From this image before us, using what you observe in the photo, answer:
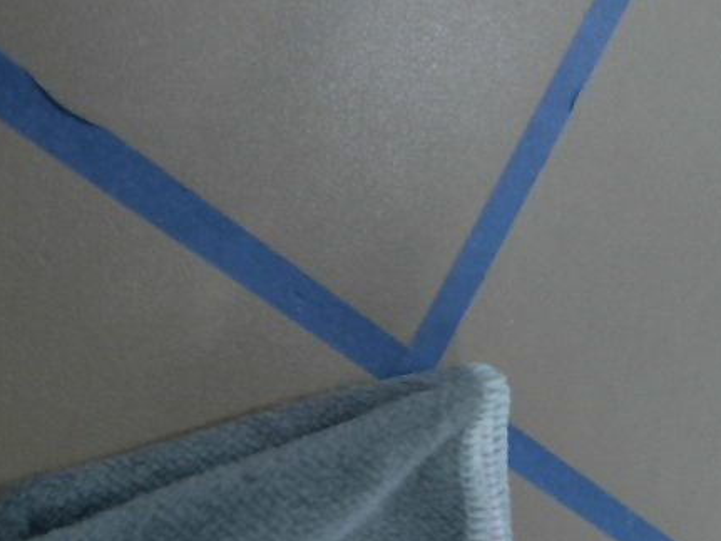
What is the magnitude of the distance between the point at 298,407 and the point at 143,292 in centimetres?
4.3

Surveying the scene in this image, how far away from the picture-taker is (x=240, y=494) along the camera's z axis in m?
0.159

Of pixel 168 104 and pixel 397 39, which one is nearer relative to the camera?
pixel 168 104

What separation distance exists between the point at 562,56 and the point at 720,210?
77mm

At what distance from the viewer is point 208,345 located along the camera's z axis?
16.1 centimetres

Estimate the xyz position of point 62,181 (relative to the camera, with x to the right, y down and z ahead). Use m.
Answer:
(-0.056, -0.017, 0.145)

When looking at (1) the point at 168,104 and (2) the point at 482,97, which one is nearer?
(1) the point at 168,104

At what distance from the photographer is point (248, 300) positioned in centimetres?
16.5

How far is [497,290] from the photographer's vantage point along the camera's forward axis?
19.9 centimetres

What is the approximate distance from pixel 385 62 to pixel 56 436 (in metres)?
0.106

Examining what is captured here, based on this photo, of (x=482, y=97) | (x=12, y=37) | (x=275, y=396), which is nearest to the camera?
(x=12, y=37)

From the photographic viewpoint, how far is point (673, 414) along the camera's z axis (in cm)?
23.6

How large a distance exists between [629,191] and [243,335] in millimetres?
120

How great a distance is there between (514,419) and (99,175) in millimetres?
121

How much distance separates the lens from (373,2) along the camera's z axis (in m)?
0.176

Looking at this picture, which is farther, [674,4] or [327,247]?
[674,4]

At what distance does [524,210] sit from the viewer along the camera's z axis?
20.2 cm

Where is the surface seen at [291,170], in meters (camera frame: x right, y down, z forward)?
(-0.015, -0.022, 0.168)

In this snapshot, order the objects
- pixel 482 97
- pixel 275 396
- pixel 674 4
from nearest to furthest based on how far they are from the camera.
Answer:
pixel 275 396 < pixel 482 97 < pixel 674 4

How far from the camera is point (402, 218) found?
7.21 inches

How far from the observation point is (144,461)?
0.506ft

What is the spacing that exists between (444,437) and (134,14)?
0.372 ft

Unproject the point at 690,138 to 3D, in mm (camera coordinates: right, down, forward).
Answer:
(96, -38, 231)
